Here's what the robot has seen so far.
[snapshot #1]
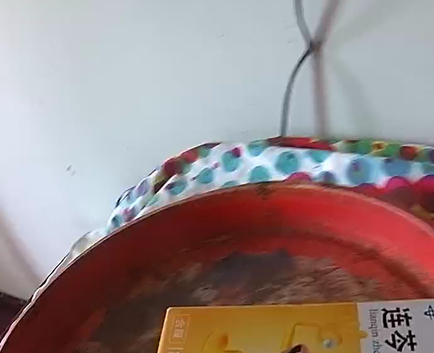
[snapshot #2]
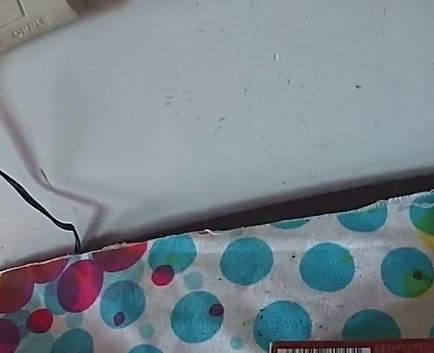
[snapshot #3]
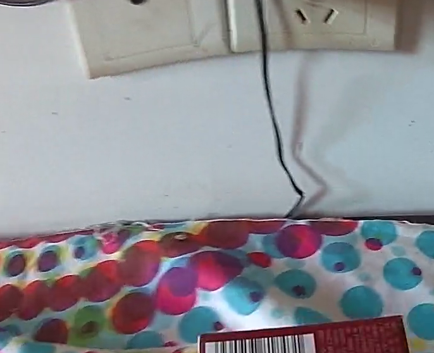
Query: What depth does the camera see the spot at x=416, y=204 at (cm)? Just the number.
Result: 24.2
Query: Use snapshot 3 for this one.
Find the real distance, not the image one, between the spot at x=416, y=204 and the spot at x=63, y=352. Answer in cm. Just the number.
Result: 24.3
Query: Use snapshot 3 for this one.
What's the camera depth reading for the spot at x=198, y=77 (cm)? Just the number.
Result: 21.8
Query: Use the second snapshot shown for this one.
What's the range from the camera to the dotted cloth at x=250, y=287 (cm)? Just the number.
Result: 16.6
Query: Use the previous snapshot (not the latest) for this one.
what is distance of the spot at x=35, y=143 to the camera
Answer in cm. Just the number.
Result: 15.7
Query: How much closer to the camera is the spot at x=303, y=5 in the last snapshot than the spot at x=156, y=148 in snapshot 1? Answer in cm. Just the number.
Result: 38.8
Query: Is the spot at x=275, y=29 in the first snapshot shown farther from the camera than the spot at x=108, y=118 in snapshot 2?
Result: Yep.
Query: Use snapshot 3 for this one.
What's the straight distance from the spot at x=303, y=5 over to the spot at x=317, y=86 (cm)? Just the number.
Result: 5.0
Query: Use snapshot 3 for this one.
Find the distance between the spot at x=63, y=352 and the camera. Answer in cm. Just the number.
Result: 18.7
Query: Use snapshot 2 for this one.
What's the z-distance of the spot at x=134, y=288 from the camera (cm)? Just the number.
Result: 17.9
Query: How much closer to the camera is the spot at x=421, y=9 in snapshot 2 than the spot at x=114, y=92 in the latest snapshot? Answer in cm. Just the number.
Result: 10.4
